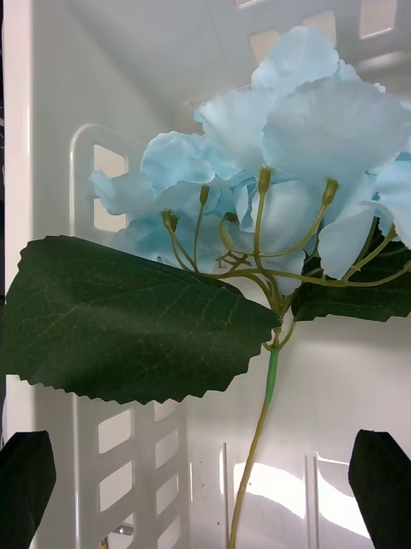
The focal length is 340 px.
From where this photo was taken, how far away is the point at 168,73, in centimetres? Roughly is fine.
Depth: 17 centimetres.
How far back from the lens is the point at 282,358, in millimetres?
That's 183 millimetres.
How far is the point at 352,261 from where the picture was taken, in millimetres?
The depth is 105 millimetres.
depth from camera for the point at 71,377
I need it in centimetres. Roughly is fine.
Roughly 10 centimetres from the viewpoint.
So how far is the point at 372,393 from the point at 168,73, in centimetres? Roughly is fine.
It comes to 19 centimetres.
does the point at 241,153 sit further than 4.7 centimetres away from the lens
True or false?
True.
